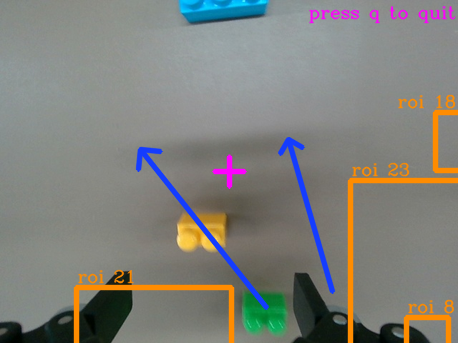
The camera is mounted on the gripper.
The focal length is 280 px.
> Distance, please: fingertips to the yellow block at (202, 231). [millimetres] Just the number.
202
